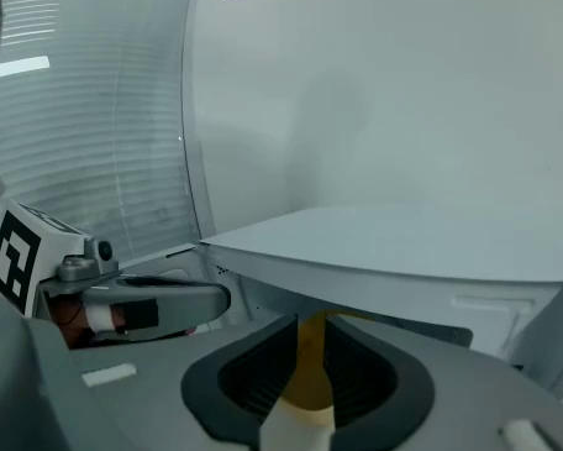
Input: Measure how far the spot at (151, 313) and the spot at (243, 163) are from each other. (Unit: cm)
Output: about 45.9 cm
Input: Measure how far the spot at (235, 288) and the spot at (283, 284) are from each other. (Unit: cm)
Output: about 16.1 cm
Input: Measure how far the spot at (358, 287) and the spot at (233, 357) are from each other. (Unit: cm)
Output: about 8.3 cm
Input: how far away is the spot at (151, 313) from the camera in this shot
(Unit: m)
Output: about 0.100 m
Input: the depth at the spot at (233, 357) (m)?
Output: about 0.059 m
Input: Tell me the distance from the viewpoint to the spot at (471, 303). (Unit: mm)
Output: about 60 mm
